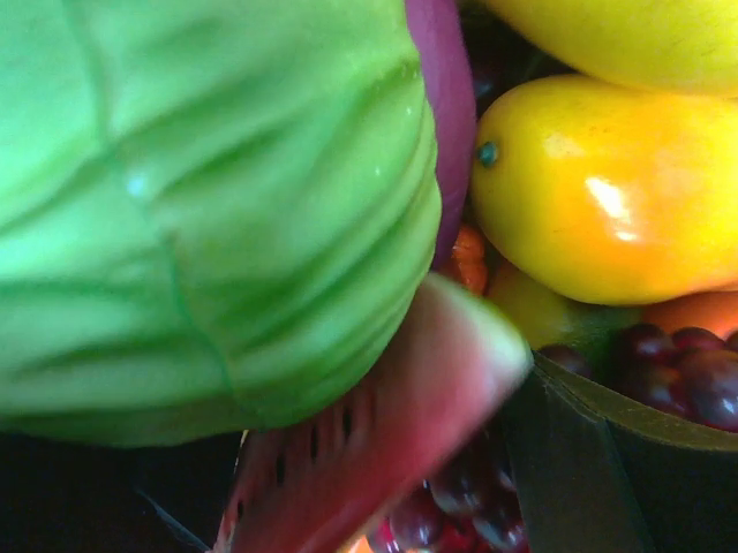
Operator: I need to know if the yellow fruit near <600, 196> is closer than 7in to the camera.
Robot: yes
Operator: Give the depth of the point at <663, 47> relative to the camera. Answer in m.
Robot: It's 0.091m away.
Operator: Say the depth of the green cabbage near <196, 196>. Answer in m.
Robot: The camera is 0.057m from the green cabbage near <196, 196>.
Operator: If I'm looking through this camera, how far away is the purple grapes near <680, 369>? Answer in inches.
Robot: Roughly 4.4in from the viewpoint.
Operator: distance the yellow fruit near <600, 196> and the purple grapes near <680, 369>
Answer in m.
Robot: Looks like 0.049m.
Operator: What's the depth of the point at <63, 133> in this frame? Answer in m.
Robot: 0.051m or so.
